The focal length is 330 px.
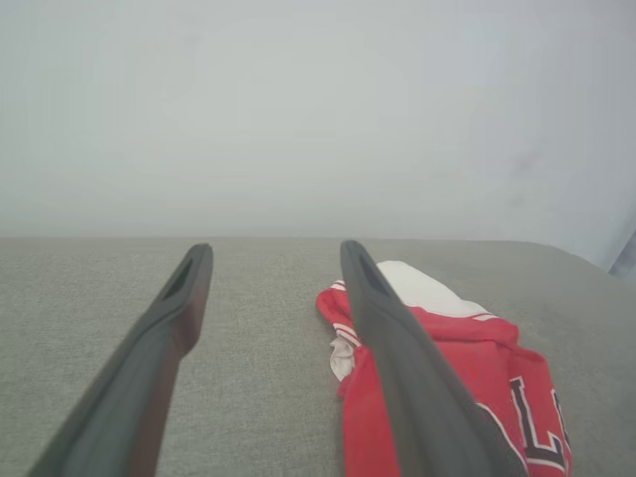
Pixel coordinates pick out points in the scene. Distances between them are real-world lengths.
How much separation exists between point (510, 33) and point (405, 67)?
22.0 centimetres

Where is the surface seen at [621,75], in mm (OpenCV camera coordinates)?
(678, -364, 727)

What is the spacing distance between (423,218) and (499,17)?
1.330ft

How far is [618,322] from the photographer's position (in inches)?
16.51

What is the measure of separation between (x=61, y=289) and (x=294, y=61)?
464 mm

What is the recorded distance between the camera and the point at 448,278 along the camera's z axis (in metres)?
0.44

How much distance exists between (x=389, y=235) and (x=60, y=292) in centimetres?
62.0

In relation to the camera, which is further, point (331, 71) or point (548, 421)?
point (331, 71)

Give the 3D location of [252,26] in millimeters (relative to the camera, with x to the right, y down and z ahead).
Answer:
(-102, -330, 483)

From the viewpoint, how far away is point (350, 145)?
622 mm

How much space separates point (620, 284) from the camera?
0.53 m

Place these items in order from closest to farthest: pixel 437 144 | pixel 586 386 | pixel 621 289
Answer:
pixel 586 386 < pixel 621 289 < pixel 437 144

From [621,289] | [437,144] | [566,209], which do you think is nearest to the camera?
[621,289]

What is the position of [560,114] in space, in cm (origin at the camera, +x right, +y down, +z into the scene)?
(53.4, -27.2, 73.0)

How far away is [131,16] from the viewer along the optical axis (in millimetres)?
432

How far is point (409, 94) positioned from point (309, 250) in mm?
373

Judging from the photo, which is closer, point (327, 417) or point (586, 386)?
point (327, 417)

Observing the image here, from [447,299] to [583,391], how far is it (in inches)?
5.40

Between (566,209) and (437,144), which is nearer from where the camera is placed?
(437,144)

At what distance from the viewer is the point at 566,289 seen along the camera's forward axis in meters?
0.47

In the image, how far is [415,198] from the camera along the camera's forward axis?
725 mm

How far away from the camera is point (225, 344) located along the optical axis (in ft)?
0.90

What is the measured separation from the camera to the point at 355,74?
563 mm
